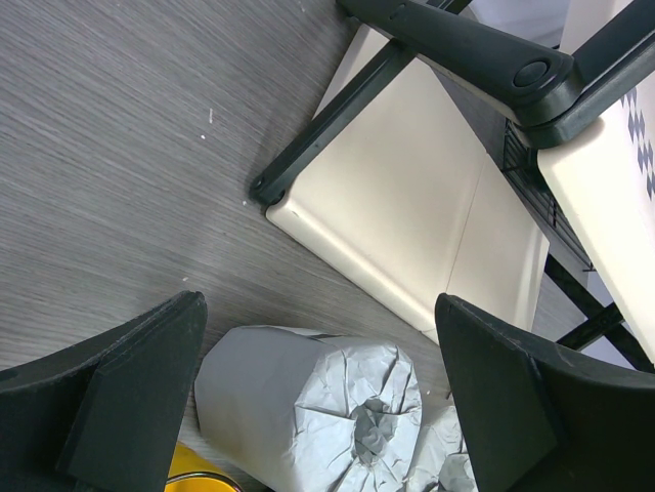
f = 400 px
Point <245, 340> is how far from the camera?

Depth: 264 millimeters.

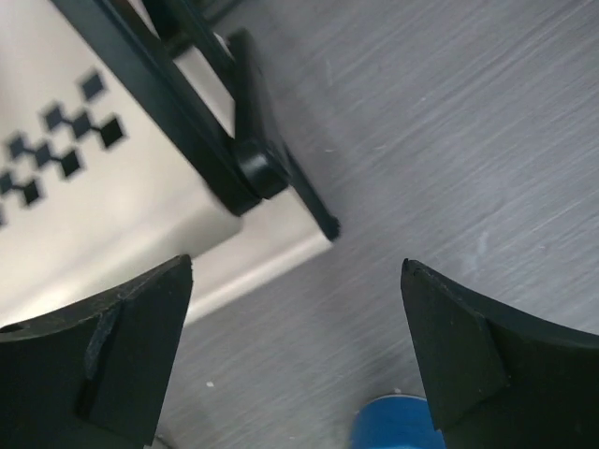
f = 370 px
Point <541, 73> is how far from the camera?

Depth: 319 millimeters.

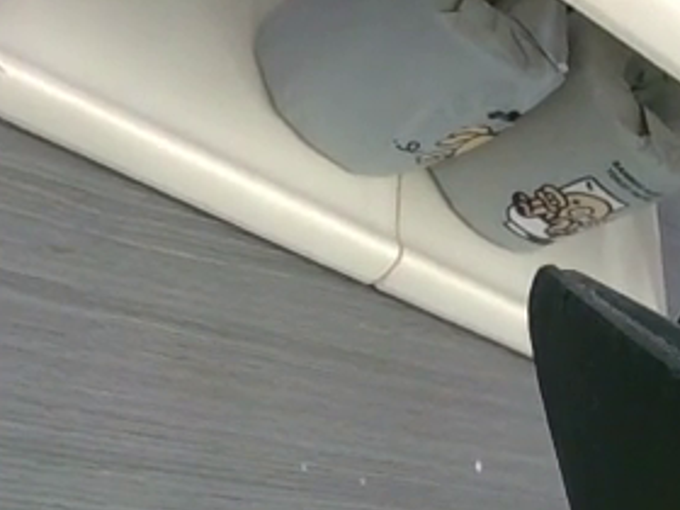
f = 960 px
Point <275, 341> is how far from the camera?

Depth: 451 millimeters.

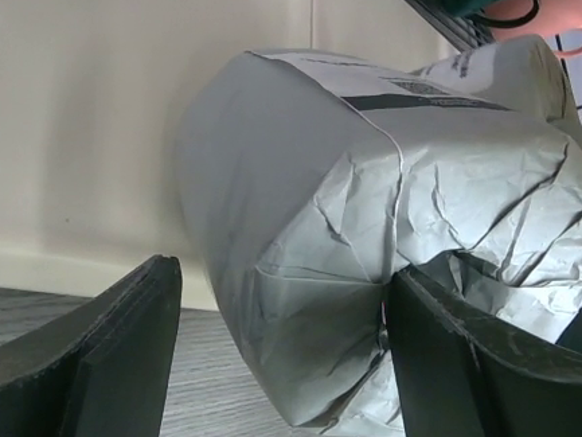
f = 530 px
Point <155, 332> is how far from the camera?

Depth: 124 millimeters.

